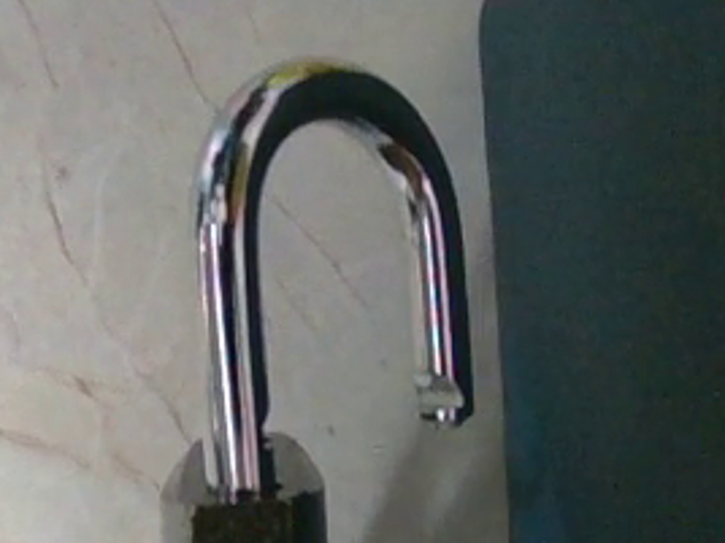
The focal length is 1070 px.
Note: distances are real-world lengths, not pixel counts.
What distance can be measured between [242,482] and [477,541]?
0.056 m

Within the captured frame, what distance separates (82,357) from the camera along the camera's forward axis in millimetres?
121

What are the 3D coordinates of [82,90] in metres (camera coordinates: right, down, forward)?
(-0.033, -0.021, 0.127)

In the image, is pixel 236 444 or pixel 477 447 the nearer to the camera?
pixel 236 444

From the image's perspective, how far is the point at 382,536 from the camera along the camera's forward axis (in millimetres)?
124

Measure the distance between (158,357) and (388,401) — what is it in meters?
0.028

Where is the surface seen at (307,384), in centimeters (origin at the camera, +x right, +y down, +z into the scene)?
(-0.7, 1.4, 12.6)

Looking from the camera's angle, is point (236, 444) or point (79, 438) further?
point (79, 438)

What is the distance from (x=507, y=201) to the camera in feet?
0.414

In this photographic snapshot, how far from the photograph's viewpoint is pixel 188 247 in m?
0.126

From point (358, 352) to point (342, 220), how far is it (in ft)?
0.052

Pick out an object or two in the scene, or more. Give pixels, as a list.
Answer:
- blue starry tin [702,176]
- shackle [323,122]

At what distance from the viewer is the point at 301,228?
0.129 m

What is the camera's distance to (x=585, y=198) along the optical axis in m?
0.101

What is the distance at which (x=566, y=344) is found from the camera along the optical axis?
10.7 centimetres

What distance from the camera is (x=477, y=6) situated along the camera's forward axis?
137 mm

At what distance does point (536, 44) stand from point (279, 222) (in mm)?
35
